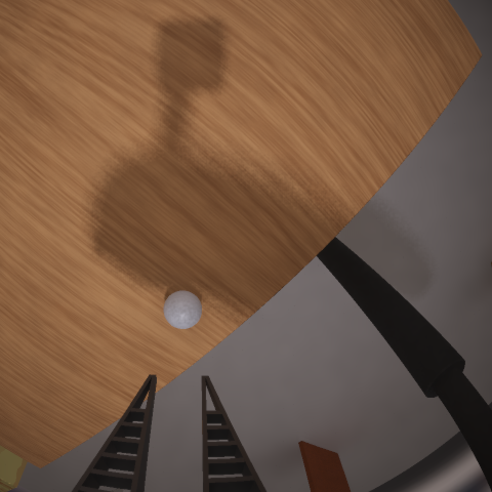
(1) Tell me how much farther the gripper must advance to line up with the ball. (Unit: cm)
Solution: ~10 centimeters
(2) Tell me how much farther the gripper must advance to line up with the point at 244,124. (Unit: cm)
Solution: ~13 centimeters
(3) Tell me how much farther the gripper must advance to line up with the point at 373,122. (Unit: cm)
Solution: ~13 centimeters
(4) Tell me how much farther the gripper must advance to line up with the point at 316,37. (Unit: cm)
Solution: ~13 centimeters
